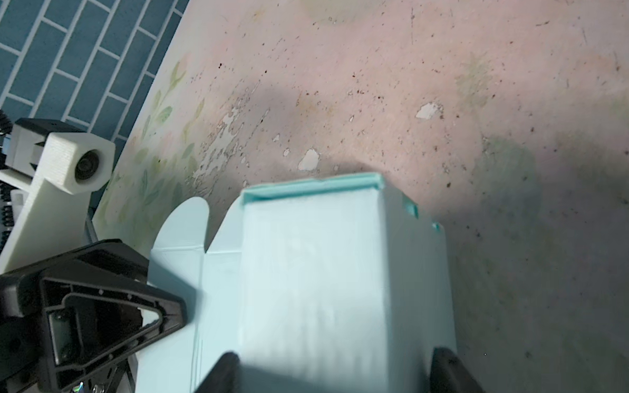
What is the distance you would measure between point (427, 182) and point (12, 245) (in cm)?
24.7

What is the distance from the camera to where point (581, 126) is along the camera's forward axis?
15.4cm

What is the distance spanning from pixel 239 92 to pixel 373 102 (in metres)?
0.198

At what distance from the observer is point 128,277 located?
24.3 centimetres

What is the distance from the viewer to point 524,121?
0.172 metres

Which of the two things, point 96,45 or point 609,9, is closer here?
point 609,9

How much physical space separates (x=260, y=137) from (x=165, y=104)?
295mm

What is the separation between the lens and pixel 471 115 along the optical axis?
19.3 cm

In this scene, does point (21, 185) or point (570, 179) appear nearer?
point (570, 179)

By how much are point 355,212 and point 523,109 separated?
140mm

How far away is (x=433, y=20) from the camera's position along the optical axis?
0.227 metres

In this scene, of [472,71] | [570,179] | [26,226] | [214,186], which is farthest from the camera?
[214,186]

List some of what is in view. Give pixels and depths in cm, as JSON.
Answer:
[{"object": "box", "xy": [309, 299], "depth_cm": 8.3}]

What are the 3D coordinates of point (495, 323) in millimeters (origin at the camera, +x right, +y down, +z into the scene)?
(82, 53, 162)

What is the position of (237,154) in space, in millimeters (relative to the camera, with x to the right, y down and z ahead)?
(-76, -40, 359)

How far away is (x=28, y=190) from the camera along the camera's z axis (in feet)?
0.713

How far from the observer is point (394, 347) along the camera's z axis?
7.7 centimetres

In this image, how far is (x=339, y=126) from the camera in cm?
26.6
